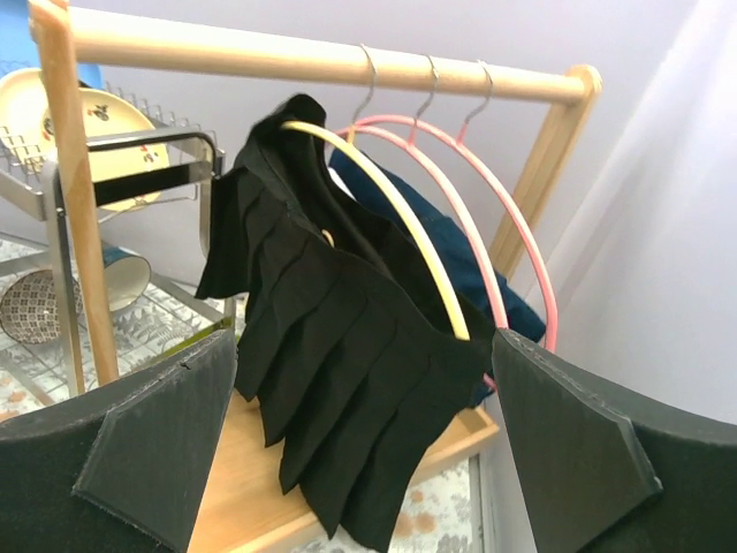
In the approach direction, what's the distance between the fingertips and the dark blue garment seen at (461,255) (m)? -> 0.252 metres.
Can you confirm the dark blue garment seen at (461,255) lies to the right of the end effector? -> yes
